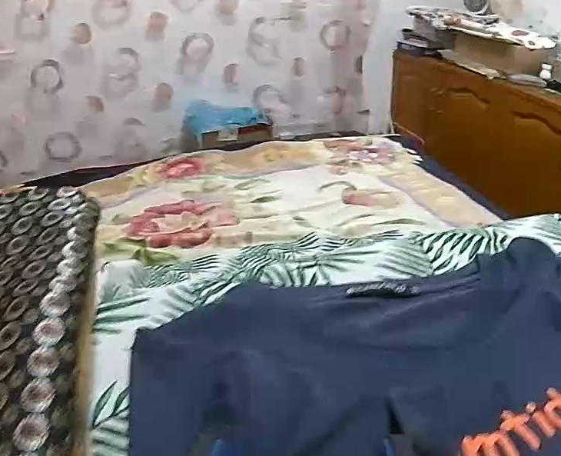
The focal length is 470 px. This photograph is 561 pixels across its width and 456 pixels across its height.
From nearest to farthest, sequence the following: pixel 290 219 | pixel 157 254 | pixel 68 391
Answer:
pixel 68 391 → pixel 157 254 → pixel 290 219

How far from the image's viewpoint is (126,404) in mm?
267

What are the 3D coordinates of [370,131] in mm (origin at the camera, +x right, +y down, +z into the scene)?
(450, -506, 2382)

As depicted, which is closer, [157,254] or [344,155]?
[157,254]

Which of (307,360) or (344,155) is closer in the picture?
(307,360)

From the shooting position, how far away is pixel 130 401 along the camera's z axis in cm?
25.5

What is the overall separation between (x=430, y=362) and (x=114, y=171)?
125.4 centimetres

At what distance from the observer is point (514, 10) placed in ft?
6.063

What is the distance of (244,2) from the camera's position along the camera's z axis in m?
1.898

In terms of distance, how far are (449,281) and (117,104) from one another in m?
1.835

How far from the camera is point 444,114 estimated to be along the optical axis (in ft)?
6.505

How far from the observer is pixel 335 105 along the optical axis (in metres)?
2.209

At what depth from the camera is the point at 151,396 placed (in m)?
0.258

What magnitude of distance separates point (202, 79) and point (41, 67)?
27.40 inches

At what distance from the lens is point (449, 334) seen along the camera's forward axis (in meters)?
0.306

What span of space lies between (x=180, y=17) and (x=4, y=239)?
71.32 inches

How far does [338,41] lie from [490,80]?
732 millimetres

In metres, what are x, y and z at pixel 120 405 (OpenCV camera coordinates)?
(-0.101, 0.106, 0.265)

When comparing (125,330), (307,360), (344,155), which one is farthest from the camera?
(344,155)

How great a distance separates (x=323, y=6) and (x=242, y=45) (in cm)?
40.8

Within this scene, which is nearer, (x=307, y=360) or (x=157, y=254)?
(x=307, y=360)

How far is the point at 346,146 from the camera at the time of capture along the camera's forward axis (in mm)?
1506

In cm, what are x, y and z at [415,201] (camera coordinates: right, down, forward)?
(34.0, -7.4, 117.2)
